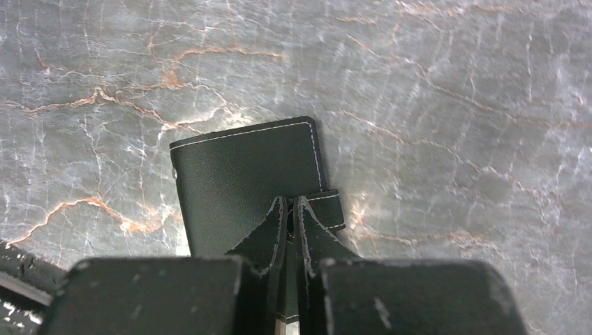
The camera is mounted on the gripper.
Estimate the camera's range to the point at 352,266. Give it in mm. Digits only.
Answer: 33
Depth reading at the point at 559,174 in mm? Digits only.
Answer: 163
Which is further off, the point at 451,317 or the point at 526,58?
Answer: point at 526,58
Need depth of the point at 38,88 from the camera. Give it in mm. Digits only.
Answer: 183
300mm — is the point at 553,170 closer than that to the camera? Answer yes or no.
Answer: Yes.
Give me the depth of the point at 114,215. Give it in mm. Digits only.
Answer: 182
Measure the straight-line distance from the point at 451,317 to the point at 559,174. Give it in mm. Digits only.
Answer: 185
